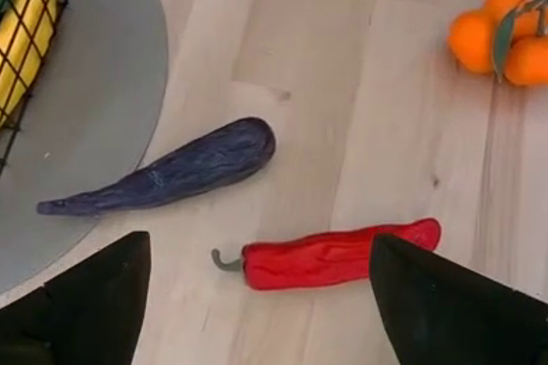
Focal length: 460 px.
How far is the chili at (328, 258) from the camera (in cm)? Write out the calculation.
Real size ≈ 3.3 cm
Endpoints: (325, 232), (332, 284)
Apparent size = √((332 - 325)² + (284 - 232)²) = 52 px
Distance from the camera = focal length · real size / apparent size = 460 · 3.3 / 52 = 29.2 cm
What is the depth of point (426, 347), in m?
0.082
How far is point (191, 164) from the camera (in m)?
0.305
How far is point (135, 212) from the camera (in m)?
0.329
